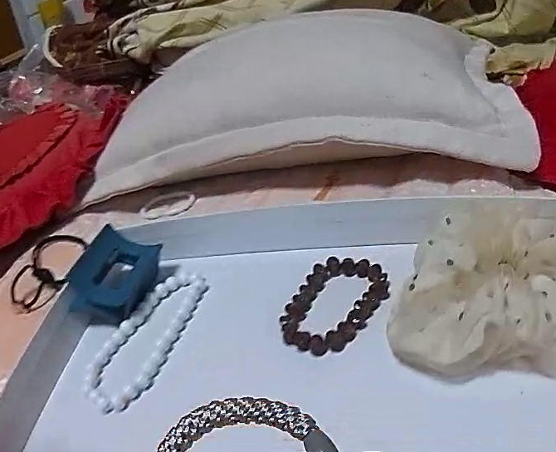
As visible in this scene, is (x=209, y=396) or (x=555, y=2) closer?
(x=209, y=396)

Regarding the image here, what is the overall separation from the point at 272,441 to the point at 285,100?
10.81 inches

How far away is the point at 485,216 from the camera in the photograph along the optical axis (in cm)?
29.7

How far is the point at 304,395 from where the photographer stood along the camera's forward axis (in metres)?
0.252

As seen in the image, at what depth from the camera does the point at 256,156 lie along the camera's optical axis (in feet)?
1.378

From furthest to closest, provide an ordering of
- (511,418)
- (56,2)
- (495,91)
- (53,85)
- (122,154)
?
1. (56,2)
2. (53,85)
3. (122,154)
4. (495,91)
5. (511,418)

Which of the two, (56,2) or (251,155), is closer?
(251,155)

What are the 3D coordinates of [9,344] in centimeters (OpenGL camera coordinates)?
(-21.3, -8.1, -35.6)

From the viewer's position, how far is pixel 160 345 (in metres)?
0.299

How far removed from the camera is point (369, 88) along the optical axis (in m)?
0.390

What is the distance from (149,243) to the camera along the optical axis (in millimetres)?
386

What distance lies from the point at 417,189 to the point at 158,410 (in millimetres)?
253

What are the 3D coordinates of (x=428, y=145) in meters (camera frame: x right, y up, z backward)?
(0.111, 0.063, -0.371)

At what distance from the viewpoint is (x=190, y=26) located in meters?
0.850

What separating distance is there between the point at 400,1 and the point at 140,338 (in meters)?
0.759

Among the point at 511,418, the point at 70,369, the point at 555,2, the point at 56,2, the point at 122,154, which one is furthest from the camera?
the point at 56,2

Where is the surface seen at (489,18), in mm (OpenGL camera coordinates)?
(367, 399, -831)

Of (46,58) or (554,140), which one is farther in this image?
(46,58)

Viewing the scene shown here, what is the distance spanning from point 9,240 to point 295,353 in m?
0.301

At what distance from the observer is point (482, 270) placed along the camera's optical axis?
25.6 centimetres

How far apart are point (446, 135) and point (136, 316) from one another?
25.7 cm

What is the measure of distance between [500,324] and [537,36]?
2.644 feet

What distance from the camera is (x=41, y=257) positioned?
429 mm
